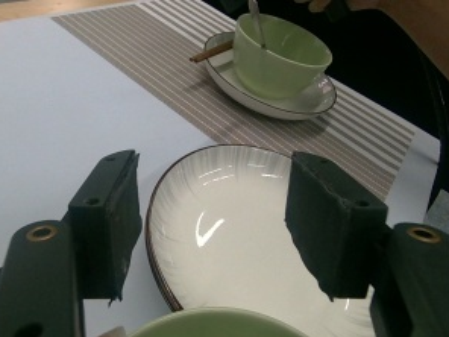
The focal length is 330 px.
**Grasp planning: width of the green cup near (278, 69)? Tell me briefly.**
The green cup near (278, 69): about 118 mm.

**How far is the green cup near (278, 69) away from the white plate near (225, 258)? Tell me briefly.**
Best guess: 229 mm.

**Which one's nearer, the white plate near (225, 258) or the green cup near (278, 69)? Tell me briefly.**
I'd say the white plate.

